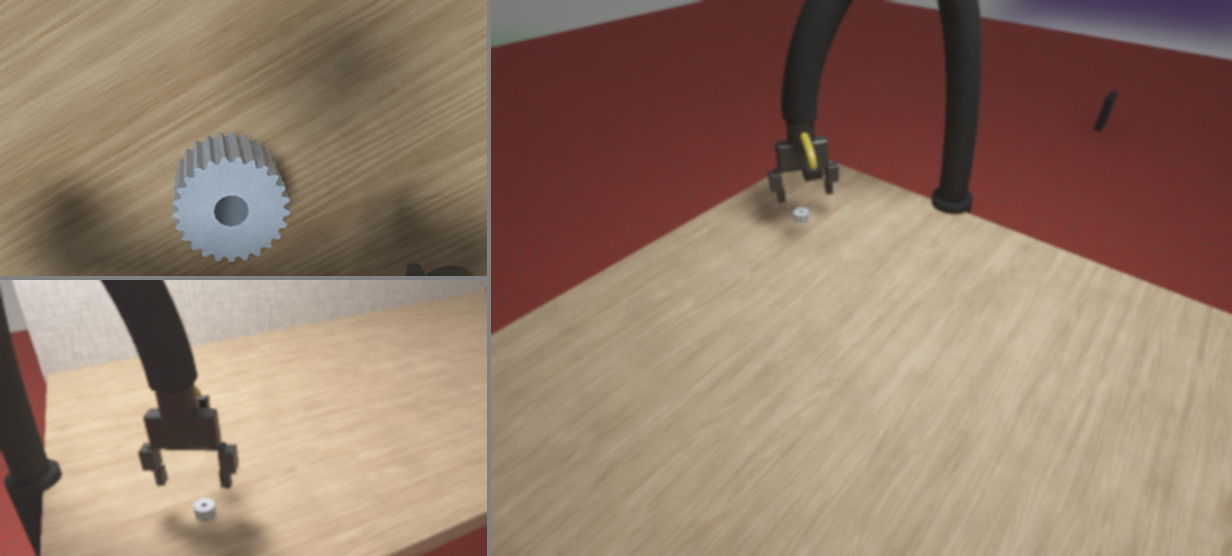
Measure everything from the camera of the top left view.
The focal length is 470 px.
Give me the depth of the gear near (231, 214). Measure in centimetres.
14.1 centimetres
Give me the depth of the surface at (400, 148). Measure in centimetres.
15.3 centimetres
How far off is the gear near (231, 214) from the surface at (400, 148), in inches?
2.2 inches
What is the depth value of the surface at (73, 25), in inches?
5.0 inches
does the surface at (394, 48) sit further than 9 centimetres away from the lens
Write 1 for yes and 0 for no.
1
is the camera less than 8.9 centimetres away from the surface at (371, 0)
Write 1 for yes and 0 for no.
0
